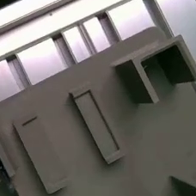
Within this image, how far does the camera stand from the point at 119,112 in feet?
0.878

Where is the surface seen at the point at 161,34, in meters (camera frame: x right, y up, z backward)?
(0.048, 0.050, -0.278)

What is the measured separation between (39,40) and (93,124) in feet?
0.254

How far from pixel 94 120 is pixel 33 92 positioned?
0.163 feet

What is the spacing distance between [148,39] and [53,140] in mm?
108

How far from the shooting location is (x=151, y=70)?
275mm

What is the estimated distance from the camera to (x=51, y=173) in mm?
246

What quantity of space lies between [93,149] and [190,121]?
0.256 feet

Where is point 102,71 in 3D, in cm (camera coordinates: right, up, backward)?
(0.2, 2.0, -26.6)

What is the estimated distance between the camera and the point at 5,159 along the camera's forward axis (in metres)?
0.227

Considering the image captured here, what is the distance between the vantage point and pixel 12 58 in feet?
0.854

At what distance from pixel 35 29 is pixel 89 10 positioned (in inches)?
1.84

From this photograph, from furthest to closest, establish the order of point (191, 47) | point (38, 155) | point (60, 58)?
point (191, 47), point (60, 58), point (38, 155)

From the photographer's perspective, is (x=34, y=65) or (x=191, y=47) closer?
(x=34, y=65)

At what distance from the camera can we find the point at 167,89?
27.7 centimetres

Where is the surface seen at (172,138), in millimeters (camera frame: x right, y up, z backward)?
(55, -31, -277)

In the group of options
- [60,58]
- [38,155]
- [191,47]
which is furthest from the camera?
[191,47]

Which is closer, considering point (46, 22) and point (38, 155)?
point (38, 155)

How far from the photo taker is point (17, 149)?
0.250 meters

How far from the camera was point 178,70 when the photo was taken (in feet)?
0.841

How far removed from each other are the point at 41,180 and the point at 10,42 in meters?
0.106

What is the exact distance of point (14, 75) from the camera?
26.0cm
